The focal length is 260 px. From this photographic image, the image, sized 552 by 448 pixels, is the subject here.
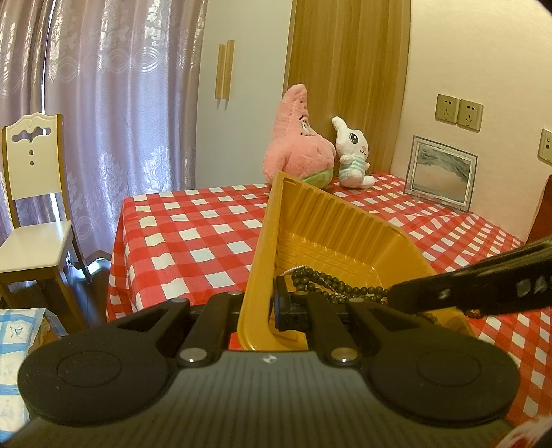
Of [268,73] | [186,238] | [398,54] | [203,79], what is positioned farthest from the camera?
[203,79]

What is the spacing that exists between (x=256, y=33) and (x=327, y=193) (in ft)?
1.90

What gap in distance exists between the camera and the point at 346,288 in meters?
0.24

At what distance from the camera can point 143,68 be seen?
0.98m

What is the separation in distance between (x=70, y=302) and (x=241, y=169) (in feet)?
2.83

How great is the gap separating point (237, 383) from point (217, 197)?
47.0cm

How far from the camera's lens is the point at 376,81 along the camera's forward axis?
0.66 meters

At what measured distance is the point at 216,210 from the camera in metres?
0.45

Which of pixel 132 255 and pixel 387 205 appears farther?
pixel 387 205

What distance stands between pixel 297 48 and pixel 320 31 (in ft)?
0.29

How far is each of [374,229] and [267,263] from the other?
0.24m

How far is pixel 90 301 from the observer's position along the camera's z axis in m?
1.05

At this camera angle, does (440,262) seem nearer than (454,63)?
Yes

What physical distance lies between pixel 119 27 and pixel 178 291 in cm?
129.0

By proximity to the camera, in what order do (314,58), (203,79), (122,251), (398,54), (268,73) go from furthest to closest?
(203,79)
(398,54)
(268,73)
(314,58)
(122,251)

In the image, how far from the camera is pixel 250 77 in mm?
671

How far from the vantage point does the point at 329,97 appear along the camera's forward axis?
60.0 cm

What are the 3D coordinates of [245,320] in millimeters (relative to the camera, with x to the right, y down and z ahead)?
(-10, 41, 98)

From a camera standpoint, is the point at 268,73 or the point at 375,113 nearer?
the point at 268,73

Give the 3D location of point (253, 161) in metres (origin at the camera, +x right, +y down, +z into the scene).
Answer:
(-0.045, -0.163, 0.728)

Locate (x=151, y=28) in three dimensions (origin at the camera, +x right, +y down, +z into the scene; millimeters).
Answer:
(-569, -916, 893)

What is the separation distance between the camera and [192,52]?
1.04 metres

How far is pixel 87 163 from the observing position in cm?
102.2
